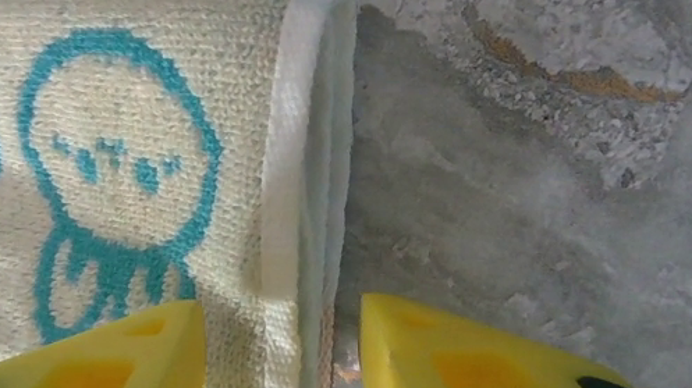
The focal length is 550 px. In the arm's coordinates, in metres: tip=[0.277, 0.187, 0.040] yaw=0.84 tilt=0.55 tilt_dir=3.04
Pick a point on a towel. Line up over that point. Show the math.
Towel: at (36, 131)
Going straight down, the gripper lands at: (283, 321)
Offset right in the image: about -0.055 m
Offset up in the image: about 0.033 m
Image right, in the arm's axes = (cos(yaw), sin(yaw)) = (cos(0.84), sin(0.84)) = (0.667, 0.745)
Image up, in the arm's axes = (-sin(yaw), cos(yaw)) = (-0.745, 0.667)
Move = offset right * image right + offset up * image up = -0.055 * (0.667, 0.745) + 0.033 * (-0.745, 0.667) = (-0.061, -0.019) m
Goal = tip + move = (0.277, 0.187) + (-0.061, -0.019) = (0.216, 0.168) m
Length of the move = sqrt((-0.061)^2 + (-0.019)^2) = 0.064 m
Lined up already (within 0.02 m)? 0.064 >= 0.02, so no
